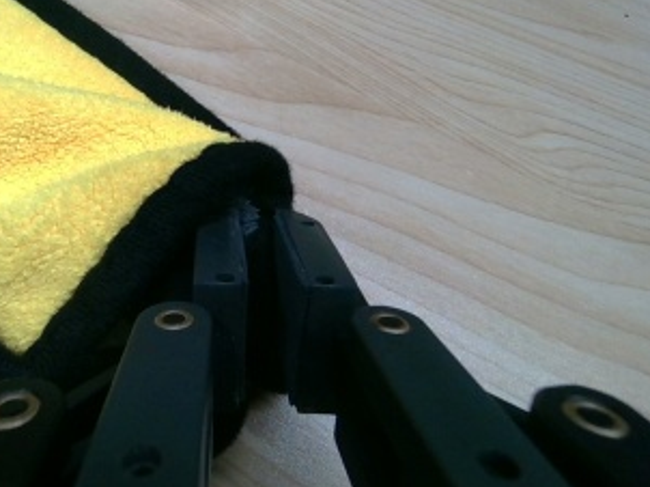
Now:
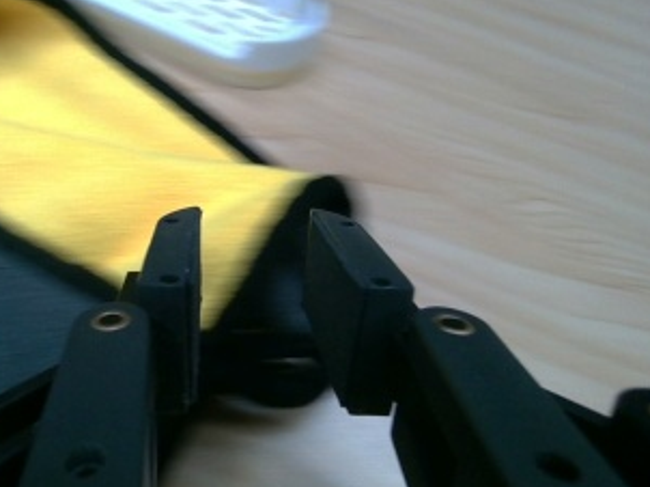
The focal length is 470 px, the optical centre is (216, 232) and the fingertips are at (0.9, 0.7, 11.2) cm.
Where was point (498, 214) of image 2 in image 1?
[500, 150]
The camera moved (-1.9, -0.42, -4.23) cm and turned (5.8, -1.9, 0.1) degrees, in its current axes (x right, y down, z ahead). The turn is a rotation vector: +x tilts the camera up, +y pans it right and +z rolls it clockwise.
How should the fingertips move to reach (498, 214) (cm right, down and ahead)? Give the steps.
In image 1: (500, 150)
Lens distortion: small
With the camera's turn undone = (500, 150) rotated by (-5.8, 1.9, -0.1) degrees = (518, 197)
Disparity in x = 518 - 498 = 20 px
Pixels from centre = 518 - 216 = 302 px
Depth = (focal length · move right - pixels from centre · move ahead) / disparity = (470 · (-1.9) - 302 · (-4.23)) / 20 = (-893 - (-1277.46)) / 20 = 384.46 / 20 = 19.2 cm
Right of the camera = (x - centre x) · depth / focal length = (498 - 216) · 19.2 / 470 = 11.5 cm
Down from the camera = (y - centre y) · depth / focal length = (214 - 232) · 19.2 / 470 = -0.7 cm
Offset = (right, down, depth) - fingertips = (11.5, -0.7, 19.2) - (0.9, 0.7, 11.2) = (10.6, -1.4, 8.0) cm
If I closed now, would that point be between the fingertips? no
